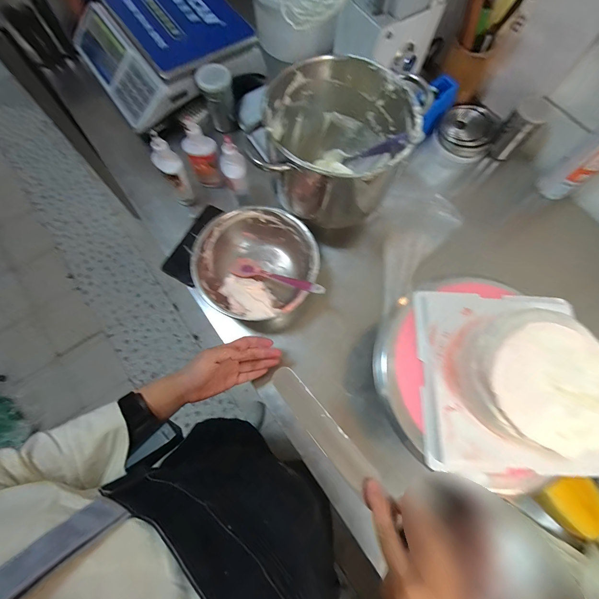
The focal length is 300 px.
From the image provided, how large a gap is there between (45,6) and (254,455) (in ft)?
3.460

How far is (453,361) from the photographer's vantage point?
1.284 feet

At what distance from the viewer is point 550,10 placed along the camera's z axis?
54.0 cm

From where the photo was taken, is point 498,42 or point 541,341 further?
point 498,42

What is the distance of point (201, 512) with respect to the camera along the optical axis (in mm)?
248

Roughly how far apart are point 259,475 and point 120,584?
22.7cm

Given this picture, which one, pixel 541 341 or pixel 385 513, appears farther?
pixel 541 341

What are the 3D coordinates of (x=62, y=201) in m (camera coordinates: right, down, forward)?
(-1.155, -0.478, 1.451)

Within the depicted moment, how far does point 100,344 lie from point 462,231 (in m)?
1.452

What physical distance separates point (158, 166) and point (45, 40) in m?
0.631

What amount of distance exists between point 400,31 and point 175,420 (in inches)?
54.38

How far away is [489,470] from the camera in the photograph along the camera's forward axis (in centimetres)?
37.2

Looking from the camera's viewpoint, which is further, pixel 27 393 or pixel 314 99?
pixel 27 393

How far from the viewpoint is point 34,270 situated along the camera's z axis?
1.326 meters

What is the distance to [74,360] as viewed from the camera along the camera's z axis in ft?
4.190

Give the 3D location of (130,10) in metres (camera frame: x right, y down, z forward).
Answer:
(-0.352, -0.601, 0.619)

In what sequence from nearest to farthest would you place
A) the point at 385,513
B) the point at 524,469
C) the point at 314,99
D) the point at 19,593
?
the point at 19,593 → the point at 385,513 → the point at 524,469 → the point at 314,99

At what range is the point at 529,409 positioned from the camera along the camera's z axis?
30.4 centimetres

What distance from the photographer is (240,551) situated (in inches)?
8.97

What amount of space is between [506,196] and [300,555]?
84.6cm

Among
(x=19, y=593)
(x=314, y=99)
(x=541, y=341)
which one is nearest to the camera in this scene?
(x=19, y=593)

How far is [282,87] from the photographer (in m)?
0.459

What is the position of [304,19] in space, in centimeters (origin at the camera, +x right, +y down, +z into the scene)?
(0.7, -43.8, 46.6)
